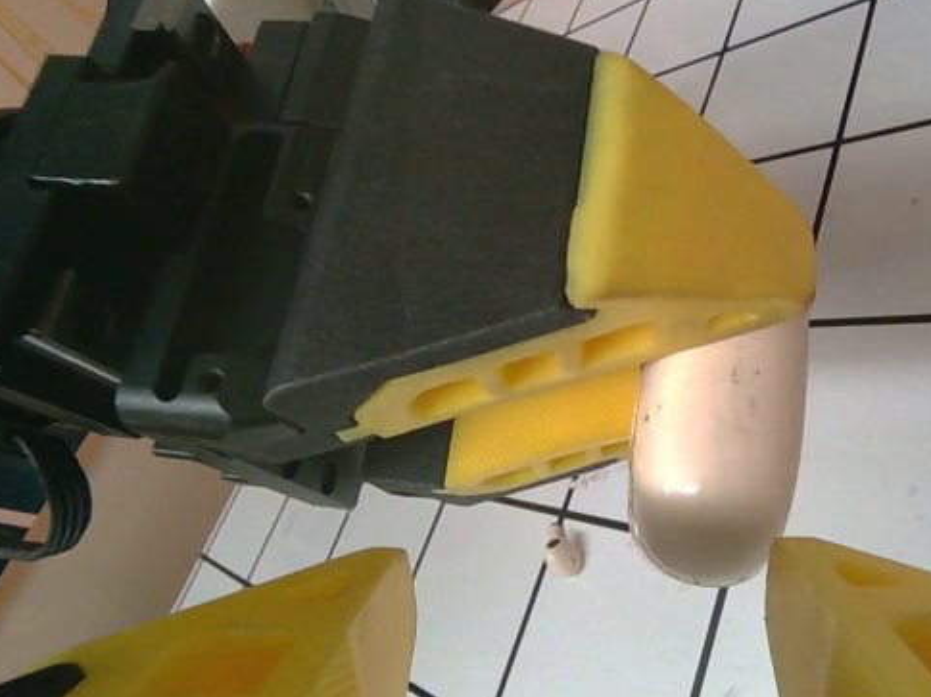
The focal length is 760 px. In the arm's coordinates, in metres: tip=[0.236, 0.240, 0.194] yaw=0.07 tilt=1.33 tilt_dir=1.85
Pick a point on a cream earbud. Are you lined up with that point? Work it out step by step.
Cream earbud: at (565, 557)
Where the gripper would land, going straight down: below the picture
Gap right in the picture ≈ -0.156 m
Gap up in the picture ≈ 0.119 m
Picture right, in the arm's axes = (cos(yaw), sin(yaw)) = (cos(0.07), sin(0.07)) = (0.998, 0.070)
Picture up, in the arm's axes = (-sin(yaw), cos(yaw)) = (-0.070, 0.998)
Move = gap right * picture right + gap up * picture up = -0.156 * (0.998, 0.070) + 0.119 * (-0.070, 0.998) = (-0.164, 0.108) m
Target = tip + move = (0.236, 0.240) + (-0.164, 0.108) = (0.072, 0.348) m
Distance to move = sqrt((-0.164)^2 + 0.108^2) = 0.196 m
Lined up (within 0.02 m)? 0.196 >= 0.02, so no
